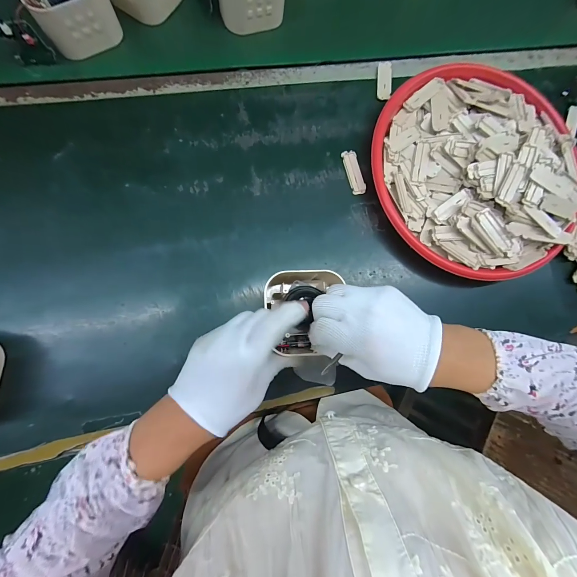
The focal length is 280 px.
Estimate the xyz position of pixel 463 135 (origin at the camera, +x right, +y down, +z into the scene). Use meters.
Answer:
(0.229, -0.199, 0.362)

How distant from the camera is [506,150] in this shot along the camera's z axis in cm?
34.9

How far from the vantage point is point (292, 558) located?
0.178 meters

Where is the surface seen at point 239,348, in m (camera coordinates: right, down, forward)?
(-0.043, 0.052, 0.241)

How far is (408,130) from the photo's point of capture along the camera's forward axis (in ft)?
1.211

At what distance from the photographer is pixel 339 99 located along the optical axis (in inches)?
15.18

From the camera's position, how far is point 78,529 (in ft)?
0.733

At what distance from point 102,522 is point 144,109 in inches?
17.26

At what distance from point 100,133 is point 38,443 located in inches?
14.23

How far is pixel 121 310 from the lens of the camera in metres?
0.321

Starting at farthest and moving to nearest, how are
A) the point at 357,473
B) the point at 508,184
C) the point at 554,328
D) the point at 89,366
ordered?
the point at 554,328 → the point at 508,184 → the point at 89,366 → the point at 357,473

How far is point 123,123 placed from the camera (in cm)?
34.6

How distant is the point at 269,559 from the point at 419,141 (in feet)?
1.475

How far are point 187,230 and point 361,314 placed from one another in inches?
9.17

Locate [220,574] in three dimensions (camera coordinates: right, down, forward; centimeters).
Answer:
(-4.4, 18.3, 17.7)

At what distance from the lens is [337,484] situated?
0.208 m

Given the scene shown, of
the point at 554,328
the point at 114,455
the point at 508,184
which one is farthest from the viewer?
the point at 554,328

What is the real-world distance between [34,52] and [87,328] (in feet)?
1.122

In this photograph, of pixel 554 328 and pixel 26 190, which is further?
pixel 554 328

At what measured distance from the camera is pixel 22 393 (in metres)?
0.301

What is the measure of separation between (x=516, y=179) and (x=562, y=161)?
3.20 inches

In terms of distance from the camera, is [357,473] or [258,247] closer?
[357,473]

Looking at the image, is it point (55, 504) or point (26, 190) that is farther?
point (26, 190)
